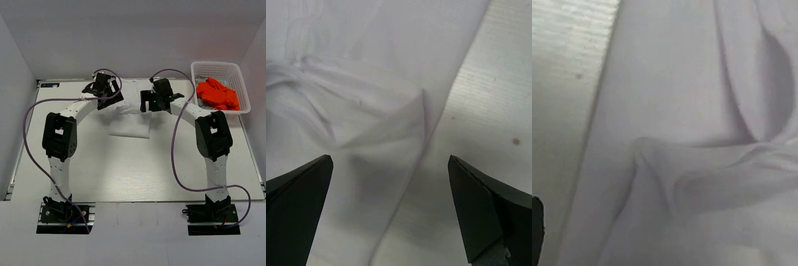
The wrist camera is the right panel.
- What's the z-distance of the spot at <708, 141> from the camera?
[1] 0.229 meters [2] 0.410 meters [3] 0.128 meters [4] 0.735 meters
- [1]
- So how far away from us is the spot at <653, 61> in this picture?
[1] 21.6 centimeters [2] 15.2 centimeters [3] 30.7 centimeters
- [1]
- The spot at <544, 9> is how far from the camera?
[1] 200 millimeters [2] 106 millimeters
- [1]
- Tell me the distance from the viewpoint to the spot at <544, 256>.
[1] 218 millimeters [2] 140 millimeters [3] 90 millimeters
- [1]
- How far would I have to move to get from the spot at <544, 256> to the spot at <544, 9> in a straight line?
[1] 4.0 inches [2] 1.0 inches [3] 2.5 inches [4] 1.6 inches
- [1]
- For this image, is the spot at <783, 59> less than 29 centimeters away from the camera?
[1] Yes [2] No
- [1]
